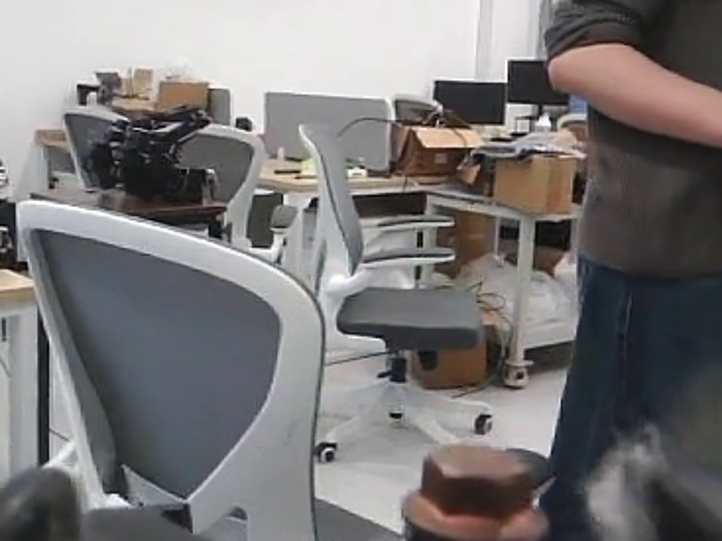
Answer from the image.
The depth at the point at (459, 433) is 3.05 m.
The estimated distance from the point at (459, 433) to the point at (349, 313) is 0.56 m.
From the lens, the point at (126, 449) is about 1.26 m away.
The camera is separated from the point at (266, 522) by 1.08 m.
Along the camera's viewing axis, the point at (490, 345) is 3.58 m out.
The depth at the point at (349, 313) is 2.84 m.
Along the camera's viewing axis, the point at (219, 50) is 5.05 m out.
The photo places the point at (258, 300) at a depth of 0.97 m.
